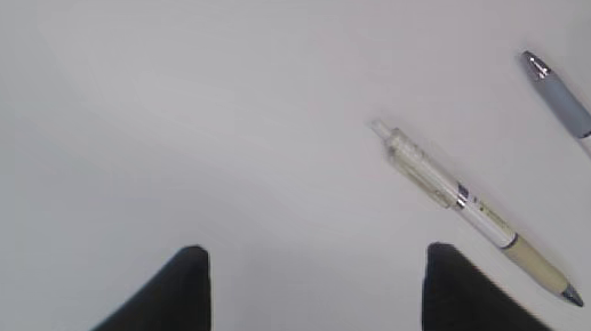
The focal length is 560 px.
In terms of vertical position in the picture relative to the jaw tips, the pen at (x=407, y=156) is further up.
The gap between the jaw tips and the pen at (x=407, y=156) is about 17.1cm.
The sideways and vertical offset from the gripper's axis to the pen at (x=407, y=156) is 4.7cm to the right and 3.8cm down.
